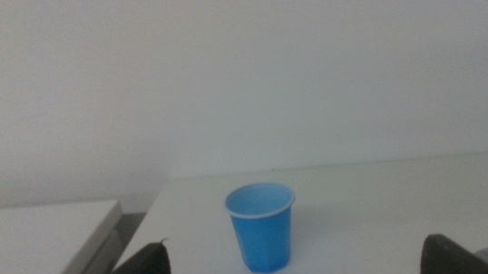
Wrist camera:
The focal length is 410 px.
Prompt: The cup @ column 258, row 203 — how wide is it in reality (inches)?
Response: 2.1 inches

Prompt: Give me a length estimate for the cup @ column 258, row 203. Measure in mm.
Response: 91 millimeters

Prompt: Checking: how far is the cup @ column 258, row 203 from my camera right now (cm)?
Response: 42.9 centimeters

